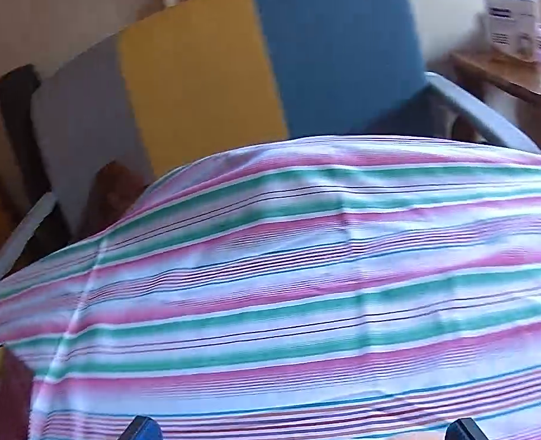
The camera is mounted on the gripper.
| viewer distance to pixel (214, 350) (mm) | 305 |
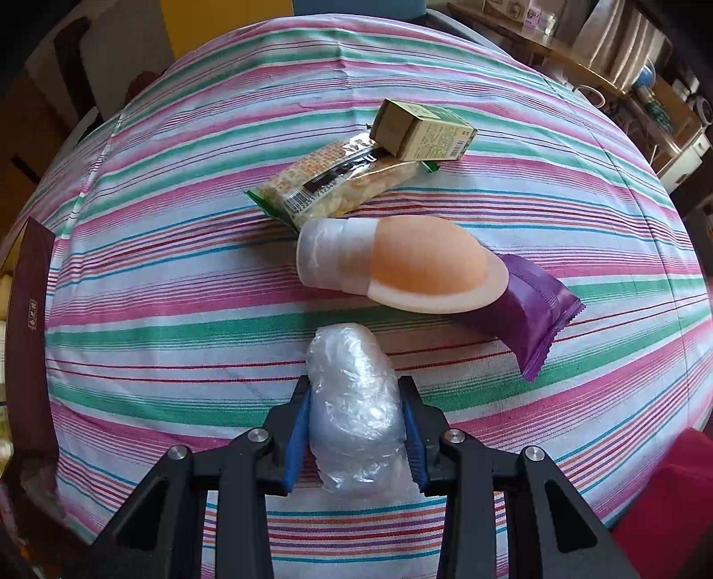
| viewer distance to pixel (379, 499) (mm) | 108 |
